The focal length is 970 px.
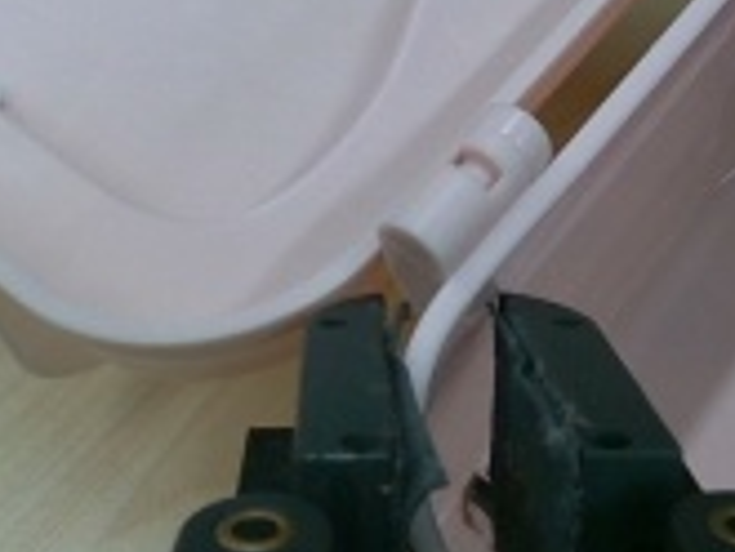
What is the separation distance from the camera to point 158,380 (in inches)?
8.91

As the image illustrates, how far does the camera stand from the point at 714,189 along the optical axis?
0.793 feet

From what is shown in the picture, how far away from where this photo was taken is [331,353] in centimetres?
9.2

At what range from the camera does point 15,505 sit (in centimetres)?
21.2

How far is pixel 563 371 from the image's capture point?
0.280ft

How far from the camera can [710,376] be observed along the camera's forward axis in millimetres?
226

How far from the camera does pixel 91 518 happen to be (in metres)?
0.211

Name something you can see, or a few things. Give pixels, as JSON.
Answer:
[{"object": "hinge knuckle", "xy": [487, 153]}]
